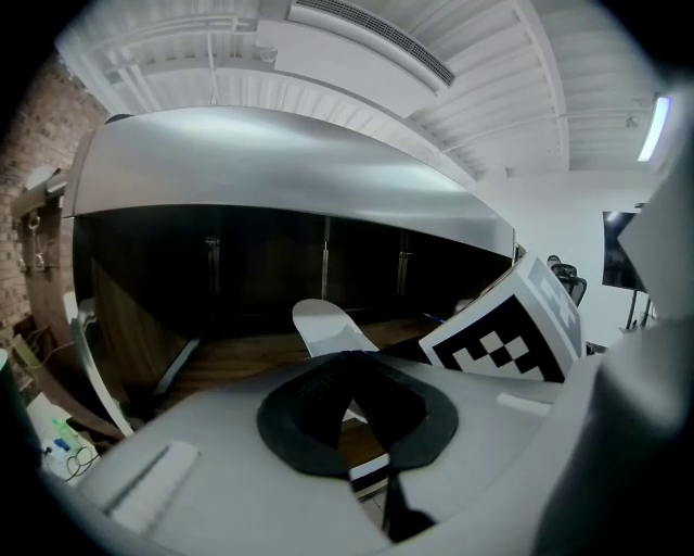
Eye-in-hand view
Input: Is point (x=336, y=143) or point (x=242, y=315) the nearer one?
Output: Point (x=336, y=143).
Input: At what distance from the camera does point (x=436, y=142) appear? No need to be exact. Spell it out.
Output: Seventy-seven inches.
Input: For point (x=373, y=127) and point (x=493, y=244), whose distance to the camera is larger?
Output: Point (x=373, y=127).
Input: Can you tell if point (x=344, y=280) is closer to the camera than point (x=262, y=204)?
Output: No.
